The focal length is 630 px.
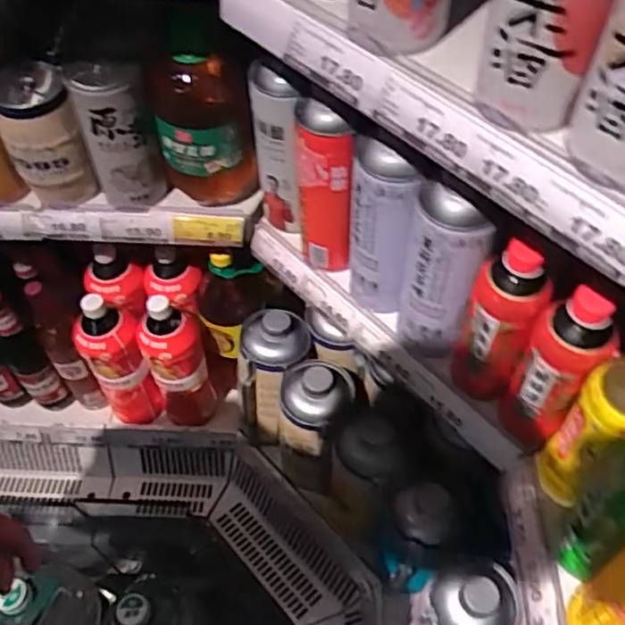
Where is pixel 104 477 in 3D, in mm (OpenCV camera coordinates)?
(-370, 294, 1125)

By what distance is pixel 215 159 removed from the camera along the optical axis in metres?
0.760

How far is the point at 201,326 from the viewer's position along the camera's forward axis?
99.2cm

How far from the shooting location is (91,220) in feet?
2.725

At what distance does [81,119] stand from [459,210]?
1.464 feet

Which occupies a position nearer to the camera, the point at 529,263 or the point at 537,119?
the point at 537,119

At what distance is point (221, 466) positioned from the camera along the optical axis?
1117 millimetres

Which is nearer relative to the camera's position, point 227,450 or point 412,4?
point 412,4

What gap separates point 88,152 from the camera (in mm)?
795

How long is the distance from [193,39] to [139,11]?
58mm

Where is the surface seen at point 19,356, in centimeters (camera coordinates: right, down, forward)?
(-45.9, 6.9, 98.7)

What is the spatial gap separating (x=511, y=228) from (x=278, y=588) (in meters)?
0.752

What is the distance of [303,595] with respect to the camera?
101.8 centimetres

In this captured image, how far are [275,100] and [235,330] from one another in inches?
16.45

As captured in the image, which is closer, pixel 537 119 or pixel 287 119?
pixel 537 119

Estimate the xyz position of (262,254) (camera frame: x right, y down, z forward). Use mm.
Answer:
(-67, -77, 833)

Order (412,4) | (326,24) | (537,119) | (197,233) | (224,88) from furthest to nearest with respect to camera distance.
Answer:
1. (197,233)
2. (224,88)
3. (326,24)
4. (412,4)
5. (537,119)

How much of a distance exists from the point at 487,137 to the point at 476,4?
0.125m

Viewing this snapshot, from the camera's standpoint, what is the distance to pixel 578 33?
1.244ft

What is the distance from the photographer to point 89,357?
92.6 centimetres

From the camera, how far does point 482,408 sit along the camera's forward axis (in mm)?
674

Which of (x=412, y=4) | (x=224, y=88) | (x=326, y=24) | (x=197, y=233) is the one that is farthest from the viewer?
(x=197, y=233)

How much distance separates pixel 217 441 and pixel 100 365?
255 mm
